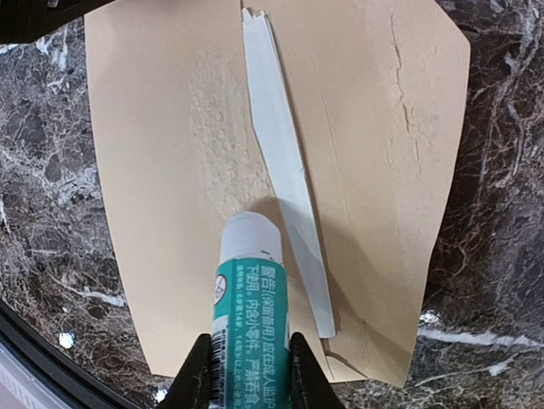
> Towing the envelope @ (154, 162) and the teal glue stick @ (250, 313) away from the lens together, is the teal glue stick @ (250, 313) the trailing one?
Yes.
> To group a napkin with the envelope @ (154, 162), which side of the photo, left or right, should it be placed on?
Left.
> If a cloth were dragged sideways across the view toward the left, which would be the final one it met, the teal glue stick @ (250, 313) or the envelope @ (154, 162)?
The envelope.
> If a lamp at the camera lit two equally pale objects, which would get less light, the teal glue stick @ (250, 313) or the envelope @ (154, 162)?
The envelope.
